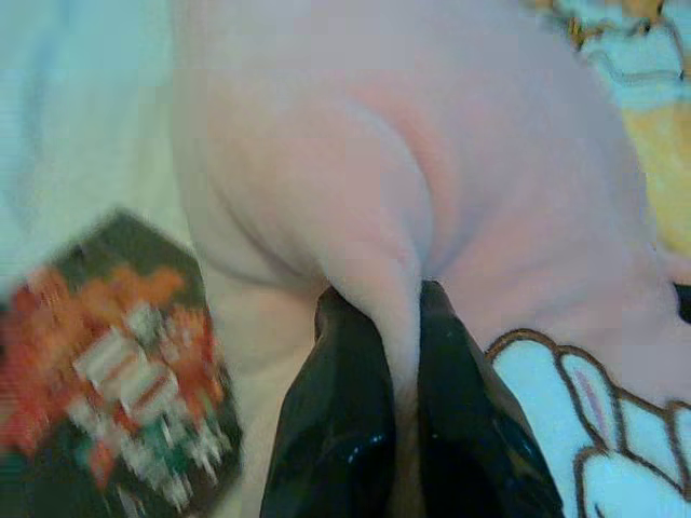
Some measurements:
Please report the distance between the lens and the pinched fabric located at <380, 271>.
Approximately 0.073 m

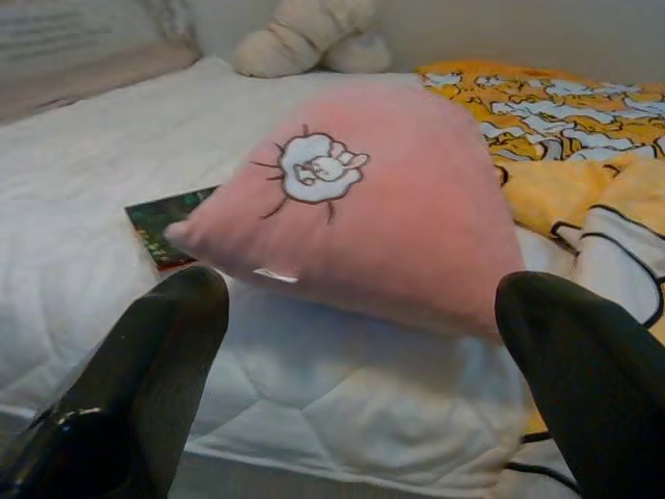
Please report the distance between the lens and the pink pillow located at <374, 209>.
Approximately 0.307 m

